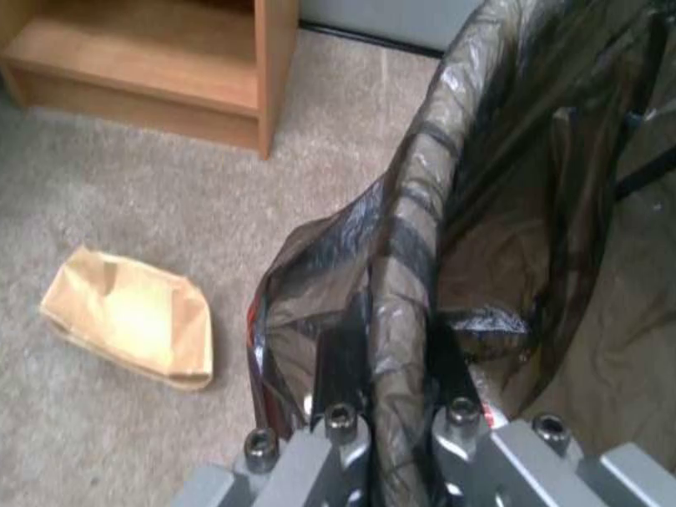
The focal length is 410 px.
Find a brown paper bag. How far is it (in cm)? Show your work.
Pixel: (136, 314)
Edges: (53, 282), (211, 344)
Size in the image = √((211 − 53)² + (344 − 282)²) = 170 px
Real size ≈ 18.0 cm
Distance = focal length × real size / size in the image = 410 × 18.0 / 170 = 43.4 cm
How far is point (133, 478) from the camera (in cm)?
43.3
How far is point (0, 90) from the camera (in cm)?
63.3
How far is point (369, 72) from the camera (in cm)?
80.9
